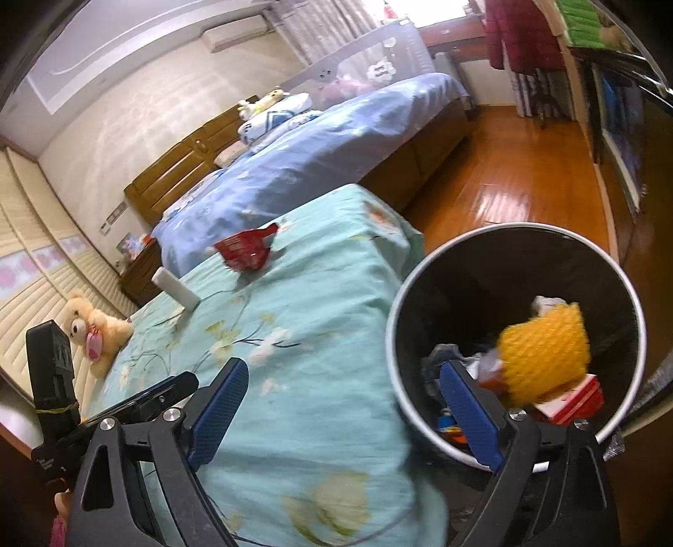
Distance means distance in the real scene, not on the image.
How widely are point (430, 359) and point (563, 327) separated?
121 millimetres

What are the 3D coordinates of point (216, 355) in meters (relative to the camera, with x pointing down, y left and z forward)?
(0.070, 0.133, 0.248)

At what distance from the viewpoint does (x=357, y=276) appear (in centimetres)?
22.3

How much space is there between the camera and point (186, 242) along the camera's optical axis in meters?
0.563

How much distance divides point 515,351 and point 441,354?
7.2 cm

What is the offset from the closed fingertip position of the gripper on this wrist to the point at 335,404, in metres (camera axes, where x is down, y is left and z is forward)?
(0.035, 0.005, 0.022)

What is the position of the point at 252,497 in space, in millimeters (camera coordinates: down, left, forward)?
(137, 59, 124)

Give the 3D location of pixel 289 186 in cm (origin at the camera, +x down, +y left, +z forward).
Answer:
(-27.9, 14.1, 65.3)

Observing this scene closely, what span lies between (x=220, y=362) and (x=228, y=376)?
167mm

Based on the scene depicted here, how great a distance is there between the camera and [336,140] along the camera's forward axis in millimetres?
721

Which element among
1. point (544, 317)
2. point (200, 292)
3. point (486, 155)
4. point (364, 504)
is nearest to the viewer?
point (364, 504)

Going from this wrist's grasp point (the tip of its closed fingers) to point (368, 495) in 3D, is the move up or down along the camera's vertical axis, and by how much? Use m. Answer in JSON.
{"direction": "down", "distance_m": 0.070}

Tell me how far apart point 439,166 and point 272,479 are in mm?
1535

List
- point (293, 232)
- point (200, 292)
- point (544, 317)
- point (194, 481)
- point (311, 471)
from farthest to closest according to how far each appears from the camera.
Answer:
point (200, 292), point (293, 232), point (544, 317), point (311, 471), point (194, 481)

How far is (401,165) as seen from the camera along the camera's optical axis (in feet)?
3.144

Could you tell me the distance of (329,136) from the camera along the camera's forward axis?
72.1 cm

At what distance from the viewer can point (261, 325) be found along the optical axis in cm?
24.2

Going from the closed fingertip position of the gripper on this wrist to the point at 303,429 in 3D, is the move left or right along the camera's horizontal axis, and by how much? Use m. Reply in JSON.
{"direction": "left", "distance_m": 0.026}

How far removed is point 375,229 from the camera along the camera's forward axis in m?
0.286

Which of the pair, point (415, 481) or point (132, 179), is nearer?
point (415, 481)

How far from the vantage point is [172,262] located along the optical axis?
22.91 inches

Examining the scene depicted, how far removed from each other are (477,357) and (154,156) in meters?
2.788

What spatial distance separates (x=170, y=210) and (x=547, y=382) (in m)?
2.415

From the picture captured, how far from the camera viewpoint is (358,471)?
116 mm

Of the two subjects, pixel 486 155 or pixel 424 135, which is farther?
pixel 486 155

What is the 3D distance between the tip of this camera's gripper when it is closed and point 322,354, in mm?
56

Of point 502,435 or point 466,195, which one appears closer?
point 502,435
